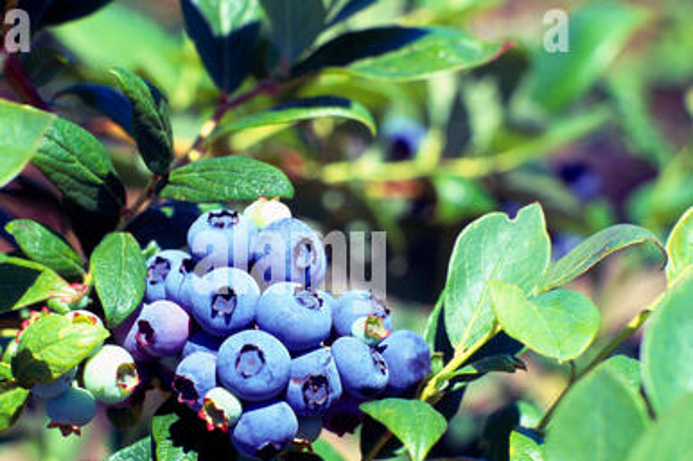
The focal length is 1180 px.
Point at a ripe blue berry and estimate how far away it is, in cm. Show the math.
Position in the image: (295, 316)
Edges: (259, 300), (329, 332)
Apparent size = sqrt((329 - 259)^2 + (332 - 300)^2) = 77 px
Real size: about 1.5 cm
Distance from the camera = focal length * real size / apparent size = 1180 * 1.5 / 77 = 23.0 cm
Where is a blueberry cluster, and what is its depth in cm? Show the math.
Position in the image: (268, 332)
Edges: (149, 271), (404, 393)
Apparent size = sqrt((404 - 149)^2 + (393 - 271)^2) = 283 px
Real size: about 5.7 cm
Distance from the camera = focal length * real size / apparent size = 1180 * 5.7 / 283 = 23.8 cm
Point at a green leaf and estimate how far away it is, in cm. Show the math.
Position in the image: (399, 52)
Edges: (293, 69), (498, 49)
Apparent size = sqrt((498 - 293)^2 + (69 - 49)^2) = 206 px
Real size: about 5.1 cm
Distance from the camera = focal length * real size / apparent size = 1180 * 5.1 / 206 = 29.2 cm
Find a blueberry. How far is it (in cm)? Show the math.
Position in the image: (155, 330)
Edges: (115, 339), (189, 320)
Apparent size = sqrt((189 - 115)^2 + (339 - 320)^2) = 76 px
Real size: about 1.5 cm
Distance from the camera = focal length * real size / apparent size = 1180 * 1.5 / 76 = 23.3 cm
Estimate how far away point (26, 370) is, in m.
0.229
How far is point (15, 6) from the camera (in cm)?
27.0
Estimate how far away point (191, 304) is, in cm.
23.5
